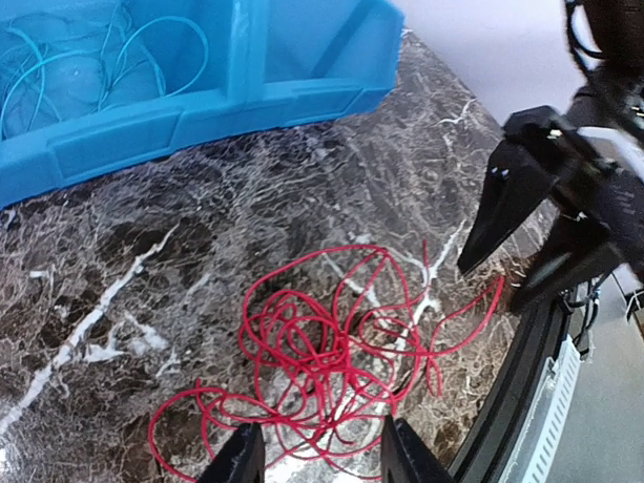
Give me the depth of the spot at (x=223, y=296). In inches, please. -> Approx. 7.8 in.
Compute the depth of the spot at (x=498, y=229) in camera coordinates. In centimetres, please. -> Approx. 19.0 cm.
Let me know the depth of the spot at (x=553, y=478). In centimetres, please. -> Approx. 25.2 cm.
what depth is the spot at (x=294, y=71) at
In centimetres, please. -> Approx. 32.4 cm.
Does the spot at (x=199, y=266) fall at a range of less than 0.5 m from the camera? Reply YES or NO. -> YES.
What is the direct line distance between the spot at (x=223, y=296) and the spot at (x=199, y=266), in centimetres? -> Approx. 2.2 cm.
